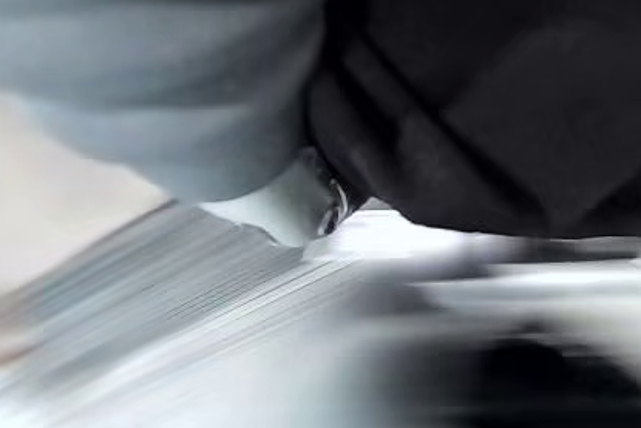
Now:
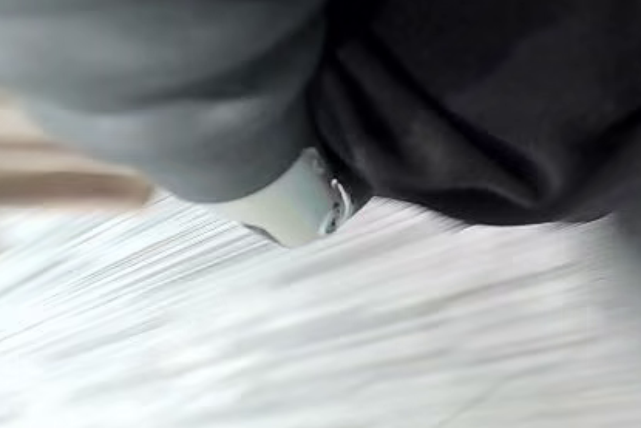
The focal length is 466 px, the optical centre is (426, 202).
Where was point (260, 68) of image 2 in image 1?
on the gripper
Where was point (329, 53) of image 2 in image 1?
on the gripper
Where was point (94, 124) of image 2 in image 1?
on the gripper
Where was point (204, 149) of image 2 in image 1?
on the gripper
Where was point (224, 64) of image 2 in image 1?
on the gripper
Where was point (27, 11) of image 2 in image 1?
on the gripper
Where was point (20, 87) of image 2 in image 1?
on the gripper
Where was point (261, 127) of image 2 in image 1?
on the gripper
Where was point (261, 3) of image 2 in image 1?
on the gripper
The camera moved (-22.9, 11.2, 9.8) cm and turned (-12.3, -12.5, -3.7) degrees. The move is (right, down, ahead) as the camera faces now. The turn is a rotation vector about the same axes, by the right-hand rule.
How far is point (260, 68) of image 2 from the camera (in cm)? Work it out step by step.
Match in image 1: it moves with the camera, so can't triangulate
Depth by eye: about 9.2 cm
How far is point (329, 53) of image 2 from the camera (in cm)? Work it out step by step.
Match in image 1: it moves with the camera, so can't triangulate
Depth by eye: about 10.5 cm
